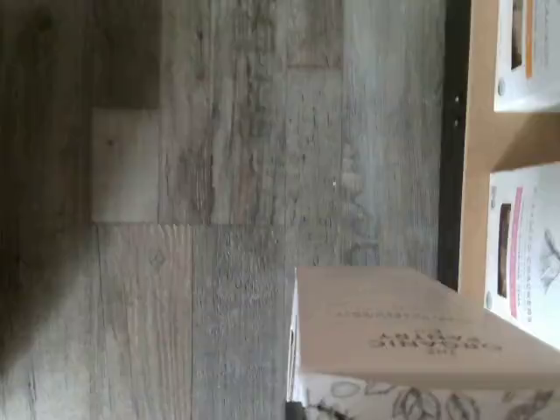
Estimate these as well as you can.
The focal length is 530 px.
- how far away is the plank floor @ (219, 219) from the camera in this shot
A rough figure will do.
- 20 in
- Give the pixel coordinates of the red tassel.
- can't see any red tassel
